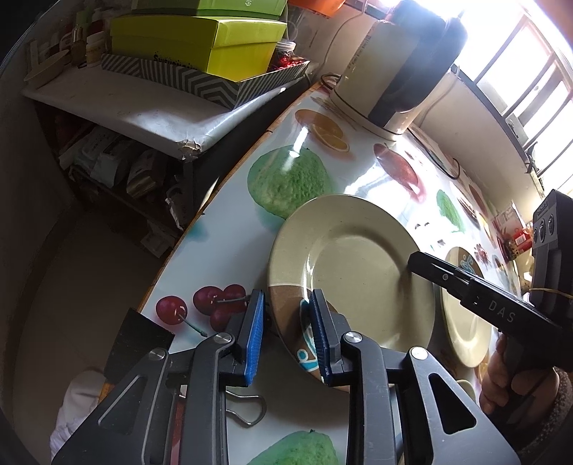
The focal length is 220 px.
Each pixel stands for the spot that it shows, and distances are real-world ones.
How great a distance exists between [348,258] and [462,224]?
11.19 inches

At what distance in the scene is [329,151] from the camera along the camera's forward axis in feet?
0.72

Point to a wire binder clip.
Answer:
(247, 411)

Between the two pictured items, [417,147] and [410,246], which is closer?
[410,246]

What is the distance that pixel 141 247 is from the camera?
0.64 m

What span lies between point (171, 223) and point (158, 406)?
1.436ft

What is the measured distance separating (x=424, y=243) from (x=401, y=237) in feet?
0.23

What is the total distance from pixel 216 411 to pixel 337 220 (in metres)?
0.14

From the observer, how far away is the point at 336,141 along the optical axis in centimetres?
23.7

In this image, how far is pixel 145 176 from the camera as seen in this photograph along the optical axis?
0.37 meters

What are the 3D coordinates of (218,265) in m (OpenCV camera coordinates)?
(-0.041, 0.016, 0.132)

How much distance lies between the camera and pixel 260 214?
0.516ft

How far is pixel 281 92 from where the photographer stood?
0.30 metres

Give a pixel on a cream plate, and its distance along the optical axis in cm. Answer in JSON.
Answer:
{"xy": [358, 271], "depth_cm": 15.1}

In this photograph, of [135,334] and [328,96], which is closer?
[135,334]

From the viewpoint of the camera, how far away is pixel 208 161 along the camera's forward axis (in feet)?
0.67

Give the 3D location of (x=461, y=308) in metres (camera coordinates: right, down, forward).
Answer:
(0.201, 0.078, 0.182)

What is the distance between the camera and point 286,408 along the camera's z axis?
0.10 metres

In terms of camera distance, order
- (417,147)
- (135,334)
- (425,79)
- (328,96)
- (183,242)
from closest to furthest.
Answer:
1. (135,334)
2. (183,242)
3. (425,79)
4. (328,96)
5. (417,147)
